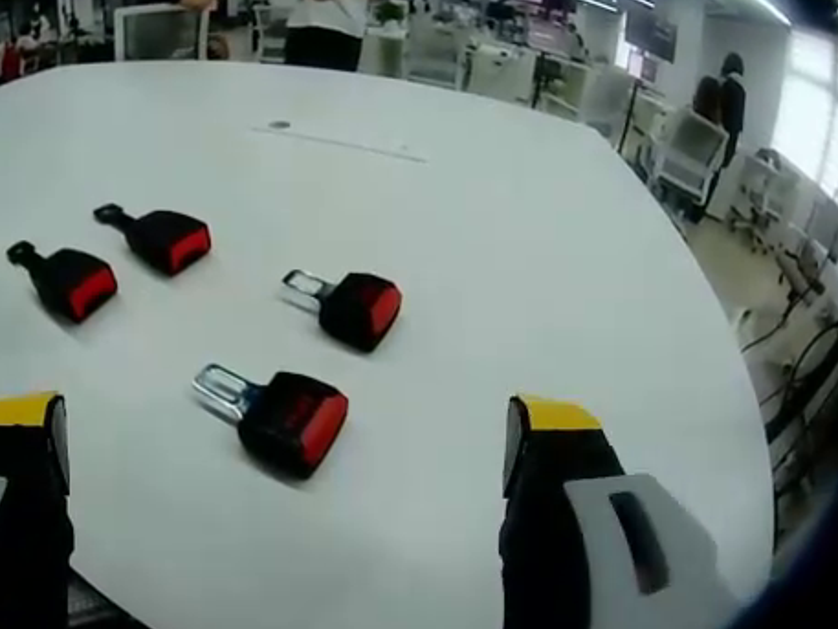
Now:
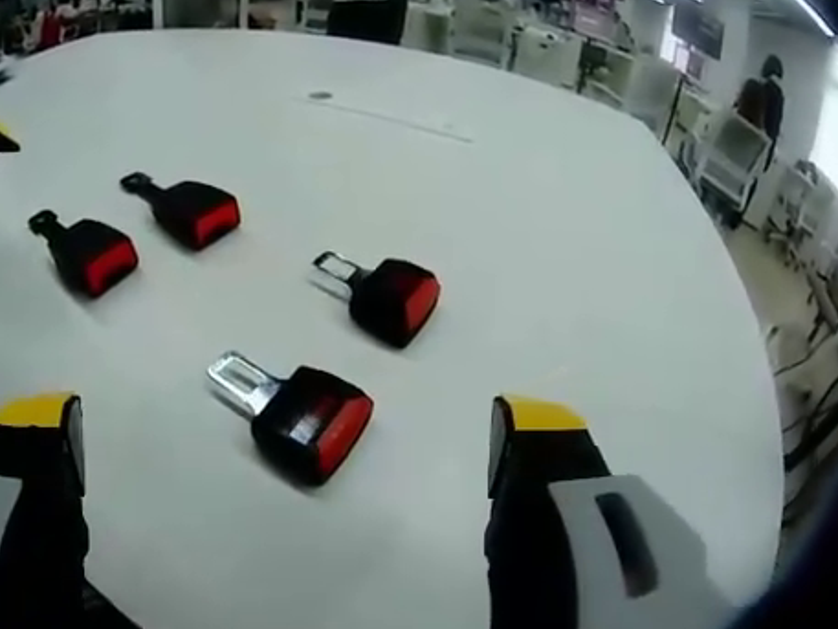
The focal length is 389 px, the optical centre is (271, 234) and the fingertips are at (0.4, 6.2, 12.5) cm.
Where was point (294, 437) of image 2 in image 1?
[278, 434]
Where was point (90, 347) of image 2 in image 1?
[76, 368]
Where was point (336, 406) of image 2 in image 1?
[315, 404]
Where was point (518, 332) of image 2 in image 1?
[479, 333]
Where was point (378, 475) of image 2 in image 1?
[358, 467]
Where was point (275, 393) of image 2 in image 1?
[256, 398]
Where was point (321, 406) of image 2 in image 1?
[301, 405]
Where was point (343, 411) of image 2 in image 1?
[322, 409]
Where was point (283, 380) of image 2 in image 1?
[262, 386]
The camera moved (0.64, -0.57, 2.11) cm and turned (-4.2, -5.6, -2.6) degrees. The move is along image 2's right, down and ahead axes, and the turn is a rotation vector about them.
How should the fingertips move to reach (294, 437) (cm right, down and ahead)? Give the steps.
Match in image 1: (278, 434)
Lens distortion: significant, but it mostly cancels in the depth
With the camera's turn undone = (278, 434) rotated by (4.2, 5.6, 2.6) degrees = (307, 401)
Parallax in y = 401 − 437 = -36 px
Pixels from centre = 401 − 234 = 167 px
Depth = (focal length × move down − pixels from centre × move ahead) / parallax = (389 × (-0.57) − 167 × 2.11) / (-36) = (-221.73 − 352.37) / (-36) = -574.1 / (-36) = 15.9 cm
Right of the camera ≈ 1.0 cm
Down from the camera ≈ 9.2 cm
Offset = (right, down, depth) − fingertips = (1.0, 9.2, 15.9) − (0.4, 6.2, 12.5) = (0.6, 3.0, 3.4) cm
Would closing now pinch that exact spot? no
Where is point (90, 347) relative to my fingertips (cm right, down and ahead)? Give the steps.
Match in image 1: (76, 368)
Lens distortion: too large to triangulate
Estimated depth ≈ 23.5 cm
Right of the camera ≈ -12.2 cm
Down from the camera ≈ 7.7 cm
Offset = (right, down, depth) − fingertips = (-12.2, 7.7, 23.5) − (0.4, 6.2, 12.5) = (-12.6, 1.5, 11.0) cm
Would closing now pinch that exact spot? no
